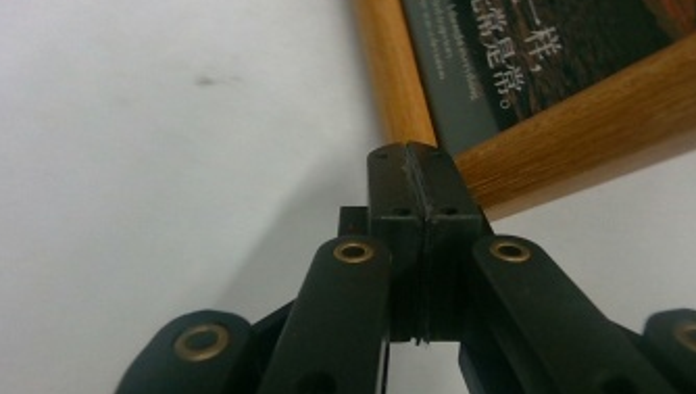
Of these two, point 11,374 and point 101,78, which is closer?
point 11,374

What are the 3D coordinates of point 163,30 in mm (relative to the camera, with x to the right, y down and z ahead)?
(-49, -45, 124)

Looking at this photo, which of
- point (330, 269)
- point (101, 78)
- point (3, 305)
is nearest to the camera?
point (330, 269)

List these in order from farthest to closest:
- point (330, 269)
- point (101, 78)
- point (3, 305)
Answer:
point (101, 78)
point (3, 305)
point (330, 269)

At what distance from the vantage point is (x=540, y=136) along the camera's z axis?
8.6 centimetres

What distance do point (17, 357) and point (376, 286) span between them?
3.00 inches

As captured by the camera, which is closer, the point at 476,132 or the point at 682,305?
the point at 476,132

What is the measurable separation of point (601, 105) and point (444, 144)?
0.039 metres

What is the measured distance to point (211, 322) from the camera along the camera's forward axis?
66mm

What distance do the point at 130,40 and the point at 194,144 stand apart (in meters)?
0.034

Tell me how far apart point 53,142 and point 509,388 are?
110 millimetres

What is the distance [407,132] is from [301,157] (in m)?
0.029

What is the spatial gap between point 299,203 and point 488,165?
0.048 metres

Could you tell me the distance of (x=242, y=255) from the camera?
109 mm

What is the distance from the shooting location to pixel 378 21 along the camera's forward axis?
4.63 inches

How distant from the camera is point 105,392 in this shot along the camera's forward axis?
0.309 feet

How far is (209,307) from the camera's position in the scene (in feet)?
0.341

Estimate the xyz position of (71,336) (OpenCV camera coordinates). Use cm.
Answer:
(-5.7, 2.9, 9.6)

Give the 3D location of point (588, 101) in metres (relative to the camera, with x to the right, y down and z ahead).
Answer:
(0.043, -0.017, 0.078)

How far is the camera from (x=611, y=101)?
0.075 m

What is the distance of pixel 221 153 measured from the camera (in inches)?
4.59

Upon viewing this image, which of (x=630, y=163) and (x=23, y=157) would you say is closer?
(x=630, y=163)

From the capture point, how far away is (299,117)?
0.409ft
